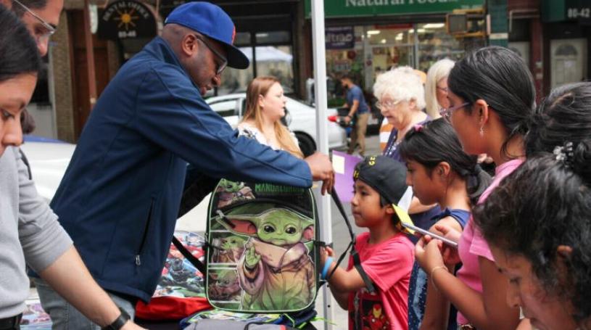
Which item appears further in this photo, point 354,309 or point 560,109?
point 354,309

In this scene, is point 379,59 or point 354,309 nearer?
point 354,309

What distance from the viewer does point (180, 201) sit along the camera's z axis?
135 inches

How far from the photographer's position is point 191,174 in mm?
3578

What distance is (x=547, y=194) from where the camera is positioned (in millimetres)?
1630

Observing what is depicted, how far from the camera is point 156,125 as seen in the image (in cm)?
295

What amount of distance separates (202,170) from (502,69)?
109 centimetres

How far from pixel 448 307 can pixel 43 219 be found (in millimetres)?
1351

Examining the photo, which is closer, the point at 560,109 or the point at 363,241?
the point at 560,109

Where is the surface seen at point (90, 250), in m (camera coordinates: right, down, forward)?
(-0.74, 0.31, 3.01)

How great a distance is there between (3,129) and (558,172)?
1.27 meters

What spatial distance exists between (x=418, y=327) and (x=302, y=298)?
0.47 meters

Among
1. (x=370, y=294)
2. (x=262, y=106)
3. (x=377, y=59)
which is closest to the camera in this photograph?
(x=370, y=294)

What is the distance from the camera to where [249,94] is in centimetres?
729

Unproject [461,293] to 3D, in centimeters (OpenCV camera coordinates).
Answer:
(49, 38, 247)

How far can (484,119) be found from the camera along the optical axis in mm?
2553

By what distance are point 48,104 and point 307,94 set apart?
7.05 m

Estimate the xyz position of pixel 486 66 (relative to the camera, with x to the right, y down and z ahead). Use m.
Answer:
(0.59, -0.31, 2.59)

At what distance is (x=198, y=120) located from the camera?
292 centimetres

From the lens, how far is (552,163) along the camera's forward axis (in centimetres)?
169

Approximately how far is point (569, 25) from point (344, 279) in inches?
919

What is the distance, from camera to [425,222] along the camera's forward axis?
4.36m

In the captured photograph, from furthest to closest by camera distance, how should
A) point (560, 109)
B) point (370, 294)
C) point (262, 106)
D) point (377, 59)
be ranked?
point (377, 59)
point (262, 106)
point (370, 294)
point (560, 109)
